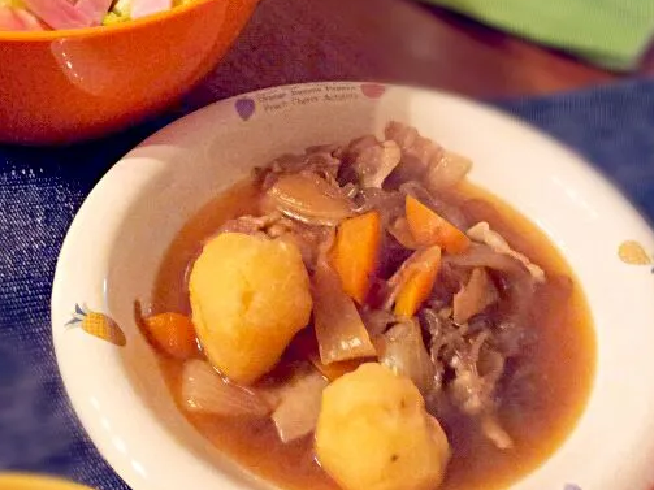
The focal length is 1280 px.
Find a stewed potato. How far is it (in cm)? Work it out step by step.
Pixel: (248, 302)
Opposite edges: (241, 382), (254, 235)
Size in pixels = √((254 − 241)² + (382 − 235)²) = 148 px
True size ≈ 4.7 cm
Depth = focal length × true size / size in pixels = 1280 × 4.7 / 148 = 40.6 cm
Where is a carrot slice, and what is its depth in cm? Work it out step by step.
Pixel: (356, 254)
Opposite edges: (351, 296), (364, 212)
Size in pixels = √((364 − 351)² + (296 − 212)²) = 85 px
True size ≈ 2.9 cm
Depth = focal length × true size / size in pixels = 1280 × 2.9 / 85 = 43.7 cm
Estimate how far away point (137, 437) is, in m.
0.374
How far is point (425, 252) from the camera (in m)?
0.442
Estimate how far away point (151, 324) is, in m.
0.416
